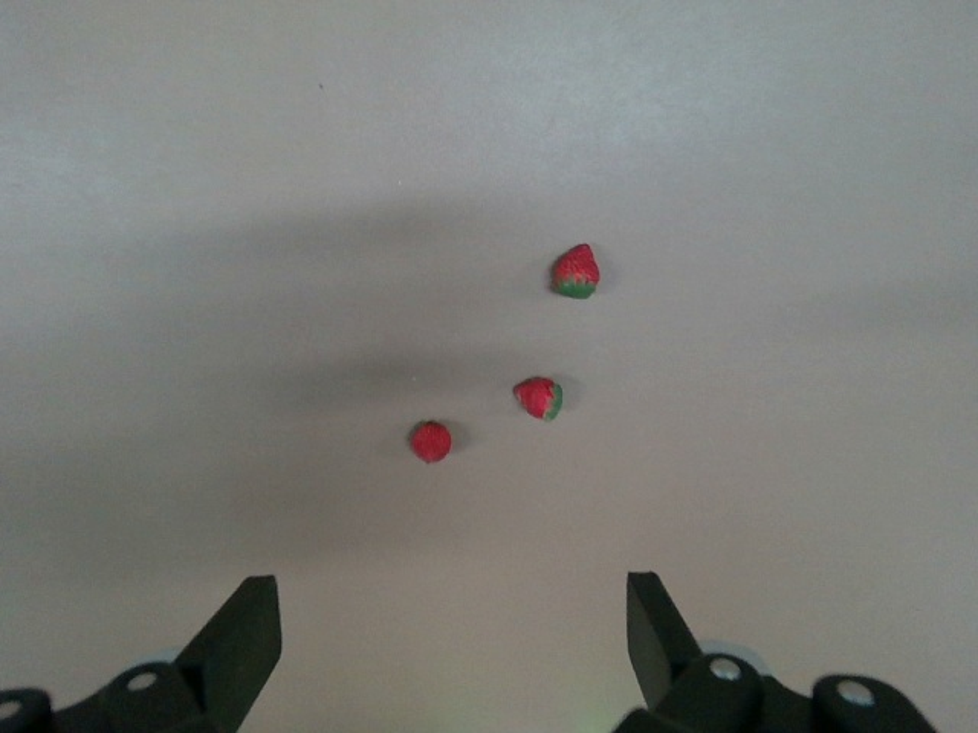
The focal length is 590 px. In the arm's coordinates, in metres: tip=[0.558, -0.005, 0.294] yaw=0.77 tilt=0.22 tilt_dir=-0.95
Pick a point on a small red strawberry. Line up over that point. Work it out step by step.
Small red strawberry: at (575, 271)
Spot straight below the gripper: (486, 318)
Offset right in the image ≈ 0.062 m
Offset up in the image ≈ 0.040 m
Image right, in the arm's axes = (cos(yaw), sin(yaw)) = (cos(0.77), sin(0.77)) = (0.718, 0.696)
Image up, in the arm's axes = (-sin(yaw), cos(yaw)) = (-0.696, 0.718)
Move = offset right × image right + offset up × image up = 0.062 × (0.718, 0.696) + 0.040 × (-0.696, 0.718) = (0.017, 0.072) m
Goal = tip + move = (0.558, -0.005) + (0.017, 0.072) = (0.575, 0.067) m
Distance to move = √(0.017² + 0.072²) = 0.074 m
Lined up to begin with (within 0.02 m)? 0.074 ≥ 0.02, so no
